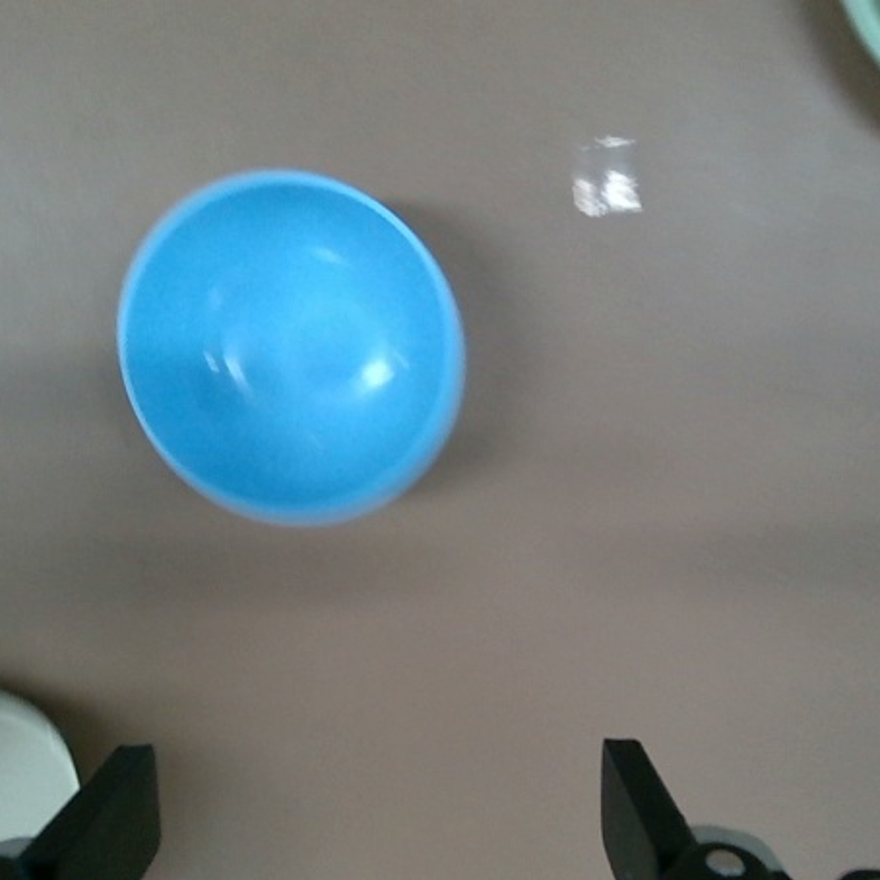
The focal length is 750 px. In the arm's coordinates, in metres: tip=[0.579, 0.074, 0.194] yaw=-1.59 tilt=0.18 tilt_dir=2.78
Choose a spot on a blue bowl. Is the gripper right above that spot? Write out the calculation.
Blue bowl: pixel (293, 334)
Spot straight below the gripper: (435, 490)
Gap right in the image ≈ -0.064 m
Gap up in the image ≈ 0.077 m
Image right, in the arm's axes = (cos(yaw), sin(yaw)) = (cos(-1.59), sin(-1.59)) = (-0.019, -1.000)
Image up, in the arm's axes = (-sin(yaw), cos(yaw)) = (1.000, -0.019)
Move = gap right × image right + gap up × image up = -0.064 × (-0.019, -1.000) + 0.077 × (1.000, -0.019) = (0.078, 0.063) m
Target = tip + move = (0.579, 0.074) + (0.078, 0.063) = (0.657, 0.137) m
Distance to move = √(0.078² + 0.063²) = 0.100 m
Lined up (within 0.02 m)? 0.100 ≥ 0.02, so no
